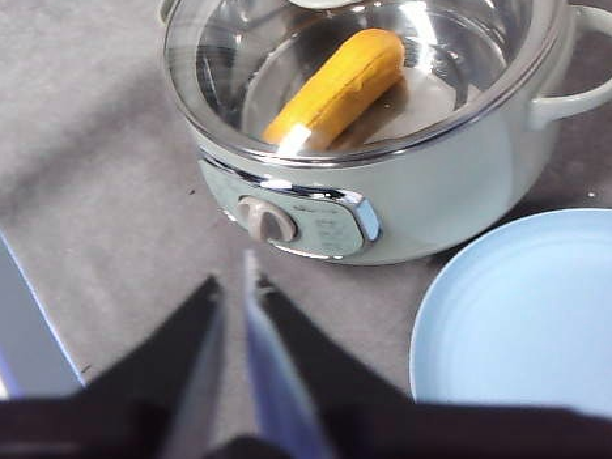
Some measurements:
<question>Along the approach direction, how far is the plate at pixel (542, 318) past the fingertips?</question>
<answer>Something like 7.0in.</answer>
<question>Work out how much the end effector should move sideways and vertically to point at the plate at pixel (542, 318).</question>
<answer>Shift it 7.1in to the right and 5.3in down.</answer>
<question>Is the steamer at pixel (385, 96) positioned to the left or right of the gripper in this frame?</question>
<answer>Right, no doubt.</answer>
<question>How much more forward travel do the fingers need to be level with the steamer at pixel (385, 96)?</question>
<answer>The steamer at pixel (385, 96): 11.5in.</answer>
